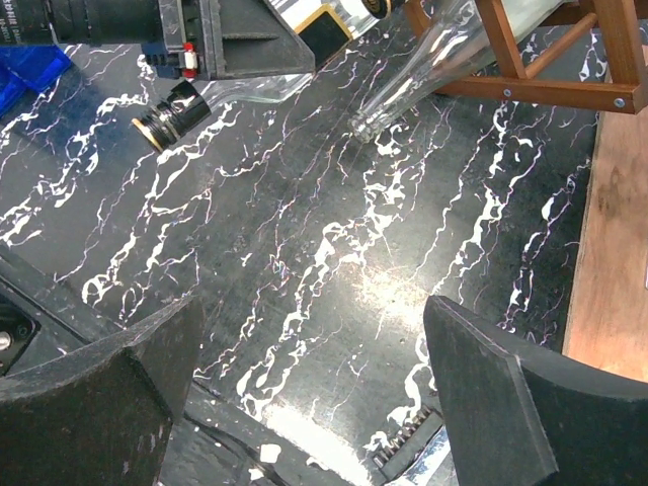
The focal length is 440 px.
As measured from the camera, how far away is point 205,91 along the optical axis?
308mm

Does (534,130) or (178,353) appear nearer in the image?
(178,353)

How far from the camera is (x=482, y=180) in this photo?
47.5 cm

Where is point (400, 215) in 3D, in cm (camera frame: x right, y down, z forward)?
(8.2, -3.0, 47.2)

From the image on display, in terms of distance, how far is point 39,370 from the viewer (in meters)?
0.084

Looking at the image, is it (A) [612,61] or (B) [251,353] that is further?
(B) [251,353]

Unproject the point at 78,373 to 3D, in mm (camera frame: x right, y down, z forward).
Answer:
(-45, 24, 79)

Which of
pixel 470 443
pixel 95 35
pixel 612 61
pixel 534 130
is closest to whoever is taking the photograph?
pixel 470 443

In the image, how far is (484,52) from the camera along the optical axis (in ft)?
1.350

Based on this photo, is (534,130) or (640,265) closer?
(640,265)

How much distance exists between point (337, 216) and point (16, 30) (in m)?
0.316

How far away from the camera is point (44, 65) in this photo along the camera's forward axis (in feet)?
1.732

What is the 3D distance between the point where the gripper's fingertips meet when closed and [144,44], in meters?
0.221

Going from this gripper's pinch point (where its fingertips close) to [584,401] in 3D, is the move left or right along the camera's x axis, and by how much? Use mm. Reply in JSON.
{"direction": "right", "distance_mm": 40}

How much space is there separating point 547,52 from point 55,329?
574 mm

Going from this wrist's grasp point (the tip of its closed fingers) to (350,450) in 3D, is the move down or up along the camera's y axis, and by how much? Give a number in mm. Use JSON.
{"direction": "down", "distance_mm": 179}

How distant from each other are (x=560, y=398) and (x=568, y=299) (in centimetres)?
42.7

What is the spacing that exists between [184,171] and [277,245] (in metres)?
0.143

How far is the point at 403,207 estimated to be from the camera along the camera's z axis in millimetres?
475

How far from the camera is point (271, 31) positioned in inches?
11.01

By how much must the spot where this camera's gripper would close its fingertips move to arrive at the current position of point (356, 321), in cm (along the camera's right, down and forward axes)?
(3.7, 6.0, 30.0)

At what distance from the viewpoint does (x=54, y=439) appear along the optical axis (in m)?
0.064

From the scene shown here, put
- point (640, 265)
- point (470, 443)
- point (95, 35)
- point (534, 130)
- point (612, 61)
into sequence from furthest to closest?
point (534, 130) → point (640, 265) → point (612, 61) → point (95, 35) → point (470, 443)

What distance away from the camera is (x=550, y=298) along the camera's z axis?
1.443 ft

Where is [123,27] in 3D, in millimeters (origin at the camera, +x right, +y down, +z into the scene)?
(-117, -126, 254)

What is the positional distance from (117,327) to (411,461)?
331 millimetres

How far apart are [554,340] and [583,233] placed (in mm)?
114
